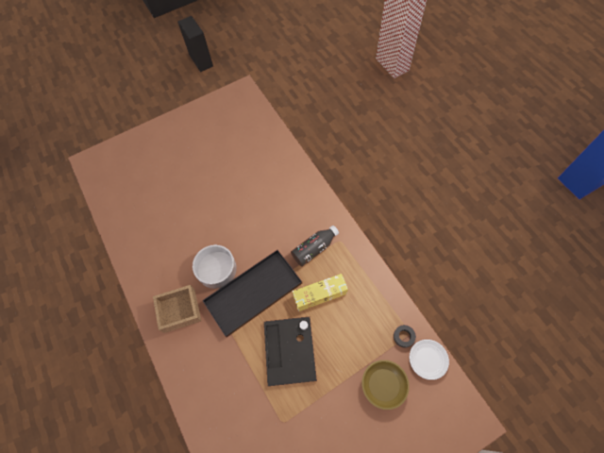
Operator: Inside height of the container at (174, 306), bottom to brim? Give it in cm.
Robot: 4
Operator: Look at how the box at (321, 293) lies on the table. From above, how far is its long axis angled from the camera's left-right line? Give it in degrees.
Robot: 20
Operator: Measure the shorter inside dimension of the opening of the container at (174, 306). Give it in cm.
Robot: 8
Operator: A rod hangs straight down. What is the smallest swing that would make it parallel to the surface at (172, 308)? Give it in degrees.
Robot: 90
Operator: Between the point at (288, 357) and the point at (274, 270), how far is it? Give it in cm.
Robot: 25
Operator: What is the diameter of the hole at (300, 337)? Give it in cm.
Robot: 2
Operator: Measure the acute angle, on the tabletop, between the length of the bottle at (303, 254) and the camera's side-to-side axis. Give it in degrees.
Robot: 38
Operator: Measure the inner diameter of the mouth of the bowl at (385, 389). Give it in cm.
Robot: 11
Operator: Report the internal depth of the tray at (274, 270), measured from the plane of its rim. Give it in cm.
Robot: 2
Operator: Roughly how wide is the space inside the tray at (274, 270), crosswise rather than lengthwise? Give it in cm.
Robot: 12
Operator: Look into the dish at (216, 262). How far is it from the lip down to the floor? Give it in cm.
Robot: 4
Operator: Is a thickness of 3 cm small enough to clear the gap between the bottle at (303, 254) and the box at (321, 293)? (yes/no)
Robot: Yes
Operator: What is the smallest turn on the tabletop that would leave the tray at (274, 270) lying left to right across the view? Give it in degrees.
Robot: 36
